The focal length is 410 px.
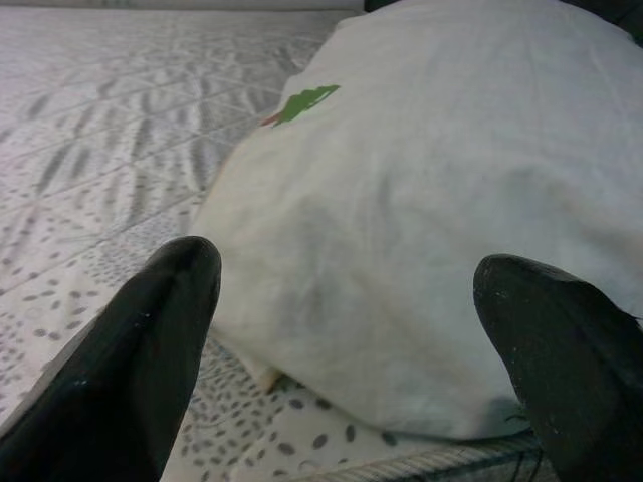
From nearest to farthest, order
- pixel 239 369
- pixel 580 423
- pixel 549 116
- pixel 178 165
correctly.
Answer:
pixel 580 423, pixel 549 116, pixel 239 369, pixel 178 165

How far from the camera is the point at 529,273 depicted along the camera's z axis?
0.08 m

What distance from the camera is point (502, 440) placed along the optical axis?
8.00 inches

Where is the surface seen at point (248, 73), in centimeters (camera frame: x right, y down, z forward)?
(-13.3, -29.1, 71.0)

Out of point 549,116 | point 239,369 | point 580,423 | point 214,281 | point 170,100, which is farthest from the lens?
point 170,100

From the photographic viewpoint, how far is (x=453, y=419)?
0.19 m

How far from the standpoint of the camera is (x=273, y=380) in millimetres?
222

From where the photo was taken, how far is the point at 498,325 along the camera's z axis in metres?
0.09

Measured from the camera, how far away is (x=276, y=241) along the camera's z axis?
199 millimetres

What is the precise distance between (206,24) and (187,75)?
1.500 feet

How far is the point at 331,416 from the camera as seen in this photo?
216 millimetres

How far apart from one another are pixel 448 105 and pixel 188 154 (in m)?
0.33

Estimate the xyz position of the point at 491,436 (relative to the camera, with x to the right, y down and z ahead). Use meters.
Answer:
(0.079, 0.093, 0.191)

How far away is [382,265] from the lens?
184 mm

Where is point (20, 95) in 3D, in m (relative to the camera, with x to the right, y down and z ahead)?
(-0.432, -0.204, 0.575)

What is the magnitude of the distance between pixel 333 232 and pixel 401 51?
14.4 cm

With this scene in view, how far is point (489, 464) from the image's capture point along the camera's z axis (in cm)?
20.3

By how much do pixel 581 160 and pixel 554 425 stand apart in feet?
0.46

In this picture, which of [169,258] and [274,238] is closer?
[169,258]

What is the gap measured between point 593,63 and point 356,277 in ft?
0.58

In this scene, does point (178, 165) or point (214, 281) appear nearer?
point (214, 281)

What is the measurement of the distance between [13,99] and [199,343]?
2.167 ft

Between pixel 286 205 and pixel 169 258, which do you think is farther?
pixel 286 205
